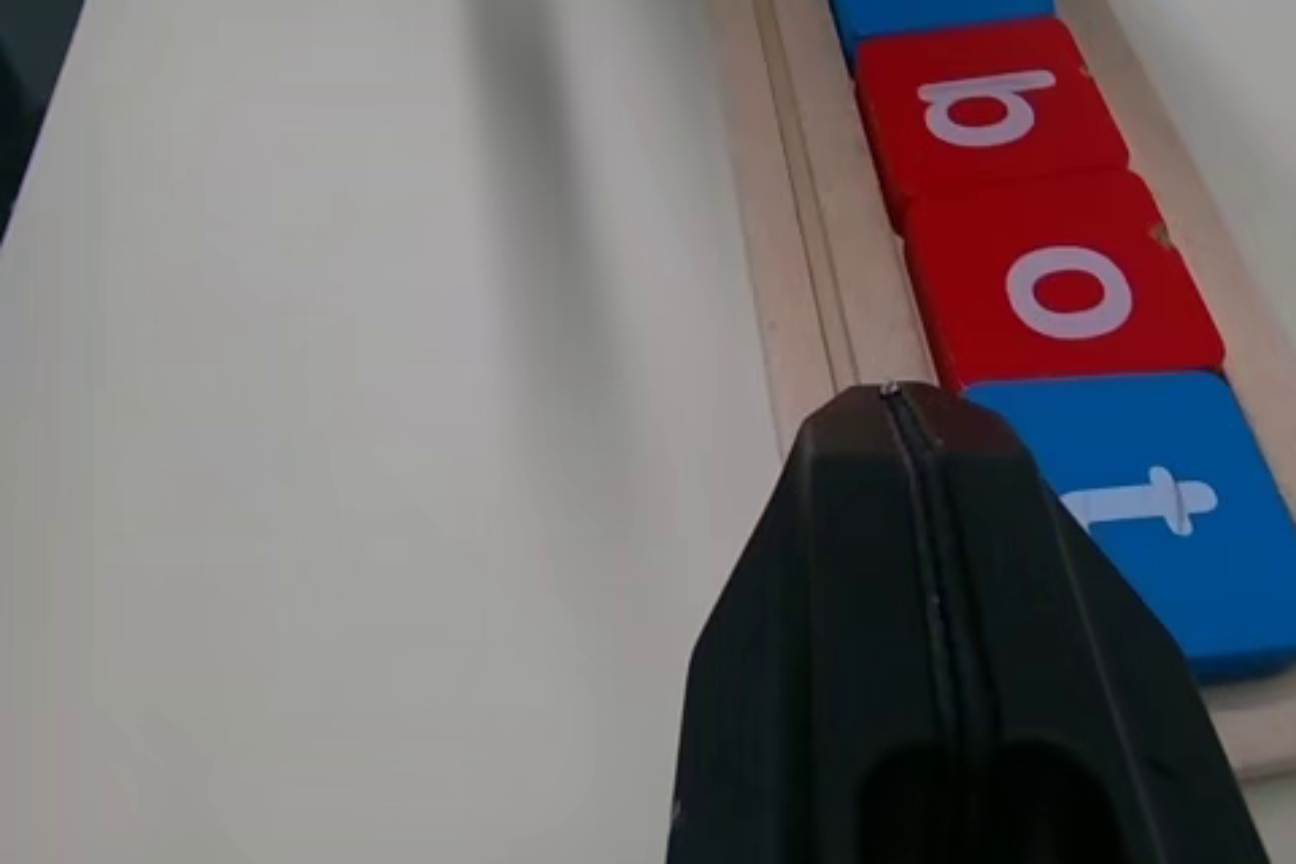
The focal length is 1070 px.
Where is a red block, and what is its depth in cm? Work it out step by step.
Position in the image: (1051, 279)
Edge pixels: (916, 291), (1185, 268)
Apparent size = √((1185 - 916)² + (291 - 268)²) = 270 px
Physical size ≈ 3.2 cm
Depth = focal length × physical size / apparent size = 1070 × 3.2 / 270 = 12.7 cm
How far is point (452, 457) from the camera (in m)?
0.133
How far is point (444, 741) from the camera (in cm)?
11.4
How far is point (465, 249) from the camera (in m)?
0.152
